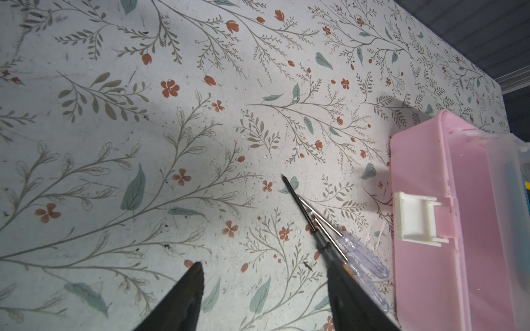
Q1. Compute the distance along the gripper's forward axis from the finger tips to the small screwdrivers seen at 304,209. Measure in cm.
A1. 10.0 cm

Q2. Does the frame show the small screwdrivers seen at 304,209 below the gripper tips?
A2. No

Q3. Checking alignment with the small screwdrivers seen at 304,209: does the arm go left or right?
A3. Right

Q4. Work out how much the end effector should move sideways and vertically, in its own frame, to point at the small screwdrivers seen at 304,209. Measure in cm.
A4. 4.4 cm right and 4.3 cm down

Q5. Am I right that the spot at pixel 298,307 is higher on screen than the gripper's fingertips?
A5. No

